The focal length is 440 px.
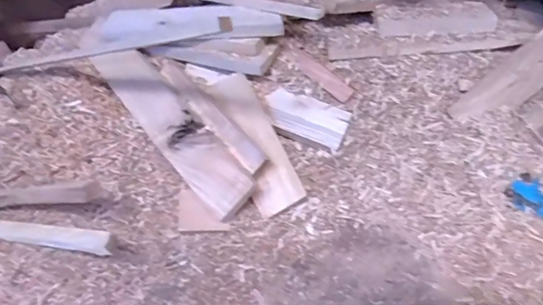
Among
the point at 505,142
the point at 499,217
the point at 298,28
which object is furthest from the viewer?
the point at 298,28

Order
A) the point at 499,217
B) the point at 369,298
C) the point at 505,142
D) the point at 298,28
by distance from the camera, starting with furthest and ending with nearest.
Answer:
the point at 298,28 > the point at 505,142 > the point at 499,217 > the point at 369,298

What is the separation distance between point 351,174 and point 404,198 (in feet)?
0.276

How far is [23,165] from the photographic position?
2.300 feet

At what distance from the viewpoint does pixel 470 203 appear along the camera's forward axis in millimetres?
630

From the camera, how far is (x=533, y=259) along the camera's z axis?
589 mm

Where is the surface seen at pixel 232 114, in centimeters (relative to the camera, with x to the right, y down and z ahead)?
(-6.0, -5.9, 67.8)

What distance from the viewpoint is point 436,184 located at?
0.649 meters

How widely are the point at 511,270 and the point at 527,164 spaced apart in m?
0.178

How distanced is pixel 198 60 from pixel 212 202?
10.14 inches

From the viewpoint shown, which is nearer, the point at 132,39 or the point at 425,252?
the point at 425,252

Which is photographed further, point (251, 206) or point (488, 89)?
point (488, 89)

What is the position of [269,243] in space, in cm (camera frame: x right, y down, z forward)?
(-0.3, 12.6, 61.1)

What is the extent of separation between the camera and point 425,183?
0.653 metres

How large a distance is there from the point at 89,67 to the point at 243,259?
43.1 centimetres

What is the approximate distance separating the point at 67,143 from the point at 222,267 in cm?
31.8

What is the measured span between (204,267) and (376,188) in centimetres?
27.1

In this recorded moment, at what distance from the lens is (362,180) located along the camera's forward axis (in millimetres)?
657

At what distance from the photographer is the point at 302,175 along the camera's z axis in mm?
676

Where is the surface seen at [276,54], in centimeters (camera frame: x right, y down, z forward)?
(0.8, -16.0, 72.3)

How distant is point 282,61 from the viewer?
734 mm

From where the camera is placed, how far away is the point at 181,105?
0.675 m

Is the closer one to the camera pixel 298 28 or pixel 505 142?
pixel 505 142
